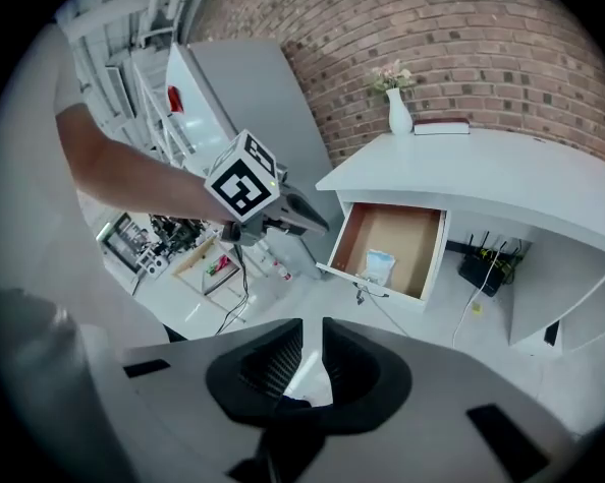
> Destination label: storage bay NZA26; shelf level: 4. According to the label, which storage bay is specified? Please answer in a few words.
Storage bay NZA26
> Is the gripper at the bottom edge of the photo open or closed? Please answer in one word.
Open
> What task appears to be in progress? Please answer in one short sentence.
A person appears to be using hand-held grippers to handle a desk drawer or the packet inside it.
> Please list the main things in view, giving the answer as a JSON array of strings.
["white desk", "drawer", "small packet", "white vase with flowers", "book", "brick wall", "grey cabinet", "black router", "person's arm", "hand-held gripper with a marker cube", "black gripper jaws"]
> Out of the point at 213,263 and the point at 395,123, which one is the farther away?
the point at 213,263
